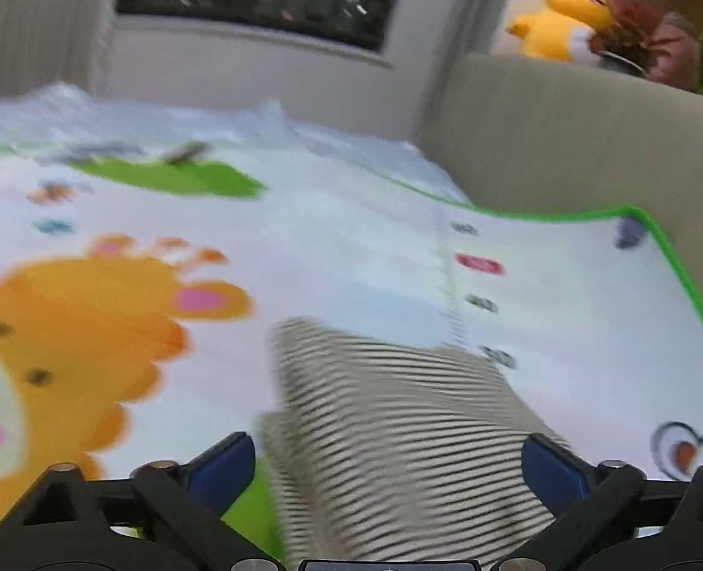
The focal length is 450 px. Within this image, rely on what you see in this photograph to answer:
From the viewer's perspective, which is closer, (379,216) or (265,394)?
(265,394)

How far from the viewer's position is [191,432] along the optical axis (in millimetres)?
224

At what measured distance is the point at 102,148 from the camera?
625 millimetres

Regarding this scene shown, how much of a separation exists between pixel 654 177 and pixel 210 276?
50.8cm

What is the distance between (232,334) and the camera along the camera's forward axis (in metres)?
0.30

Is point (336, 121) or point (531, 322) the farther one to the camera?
point (336, 121)

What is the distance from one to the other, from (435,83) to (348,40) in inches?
17.81

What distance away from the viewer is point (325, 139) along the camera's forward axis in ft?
3.22

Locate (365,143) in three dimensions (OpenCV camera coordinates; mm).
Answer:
(31, -346, 1070)

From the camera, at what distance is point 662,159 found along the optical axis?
1.475 ft

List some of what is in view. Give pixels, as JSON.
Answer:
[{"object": "folded striped garment", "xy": [387, 437]}]

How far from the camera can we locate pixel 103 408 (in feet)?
0.72

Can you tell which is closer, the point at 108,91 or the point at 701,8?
the point at 701,8

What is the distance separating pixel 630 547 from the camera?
0.05m

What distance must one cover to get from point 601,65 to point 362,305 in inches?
32.98

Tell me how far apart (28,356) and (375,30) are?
6.837 feet

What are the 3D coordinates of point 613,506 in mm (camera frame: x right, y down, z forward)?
(49, 41, 68)

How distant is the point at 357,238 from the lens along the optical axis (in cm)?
50.2
